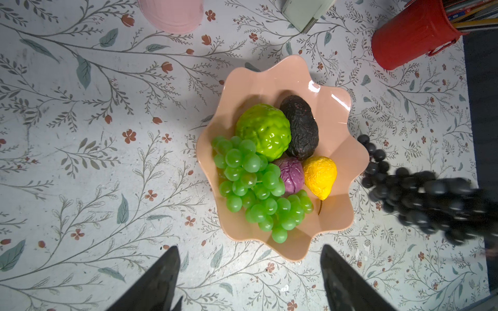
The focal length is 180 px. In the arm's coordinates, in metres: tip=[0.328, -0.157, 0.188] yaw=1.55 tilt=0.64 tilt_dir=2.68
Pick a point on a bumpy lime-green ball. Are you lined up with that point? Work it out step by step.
Bumpy lime-green ball: pixel (263, 125)
Spot straight below the gripper: (217, 214)
Gap right in the picture ≈ 0.050 m
Gap up in the picture ≈ 0.095 m
Picture right, in the arm's axes = (cos(yaw), sin(yaw)) = (cos(1.55), sin(1.55)) = (0.021, 1.000)
Picture up, in the arm's axes = (-sin(yaw), cos(yaw)) = (-1.000, 0.021)
Move = gap right × picture right + gap up × picture up = 0.050 × (0.021, 1.000) + 0.095 × (-1.000, 0.021) = (-0.094, 0.052) m
New position = tip + move = (0.328, -0.157) + (-0.094, 0.052) = (0.234, -0.105) m
Length of the move = √((-0.094)² + 0.052²) = 0.107 m
Lined up (within 0.02 m)? 0.107 ≥ 0.02, so no
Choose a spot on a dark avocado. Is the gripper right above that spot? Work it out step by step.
Dark avocado: pixel (296, 109)
Spot straight below the gripper: (217, 214)
Gap right in the picture ≈ 0.106 m
Gap up in the picture ≈ 0.125 m
Picture right, in the arm's axes = (cos(yaw), sin(yaw)) = (cos(1.55), sin(1.55)) = (0.021, 1.000)
Picture up, in the arm's axes = (-sin(yaw), cos(yaw)) = (-1.000, 0.021)
Move = gap right × picture right + gap up × picture up = 0.106 × (0.021, 1.000) + 0.125 × (-1.000, 0.021) = (-0.123, 0.109) m
New position = tip + move = (0.328, -0.157) + (-0.123, 0.109) = (0.205, -0.048) m
Length of the move = √((-0.123)² + 0.109²) = 0.164 m
Lined up (within 0.02 m)? 0.164 ≥ 0.02, so no
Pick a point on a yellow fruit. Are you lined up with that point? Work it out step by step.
Yellow fruit: pixel (319, 166)
Spot straight below the gripper: (217, 214)
Gap right in the picture ≈ 0.142 m
Gap up in the picture ≈ 0.051 m
Picture right, in the arm's axes = (cos(yaw), sin(yaw)) = (cos(1.55), sin(1.55)) = (0.021, 1.000)
Picture up, in the arm's axes = (-sin(yaw), cos(yaw)) = (-1.000, 0.021)
Move = gap right × picture right + gap up × picture up = 0.142 × (0.021, 1.000) + 0.051 × (-1.000, 0.021) = (-0.048, 0.143) m
New position = tip + move = (0.328, -0.157) + (-0.048, 0.143) = (0.280, -0.014) m
Length of the move = √((-0.048)² + 0.143²) = 0.151 m
Lined up (within 0.02 m)? 0.151 ≥ 0.02, so no
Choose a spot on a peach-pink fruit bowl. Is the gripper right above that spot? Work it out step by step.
Peach-pink fruit bowl: pixel (251, 87)
Spot straight below the gripper: (217, 214)
Gap right in the picture ≈ 0.047 m
Gap up in the picture ≈ 0.153 m
Picture right, in the arm's axes = (cos(yaw), sin(yaw)) = (cos(1.55), sin(1.55)) = (0.021, 1.000)
Picture up, in the arm's axes = (-sin(yaw), cos(yaw)) = (-1.000, 0.021)
Move = gap right × picture right + gap up × picture up = 0.047 × (0.021, 1.000) + 0.153 × (-1.000, 0.021) = (-0.152, 0.050) m
New position = tip + move = (0.328, -0.157) + (-0.152, 0.050) = (0.176, -0.107) m
Length of the move = √((-0.152)² + 0.050²) = 0.160 m
Lined up (within 0.02 m)? 0.160 ≥ 0.02, so no
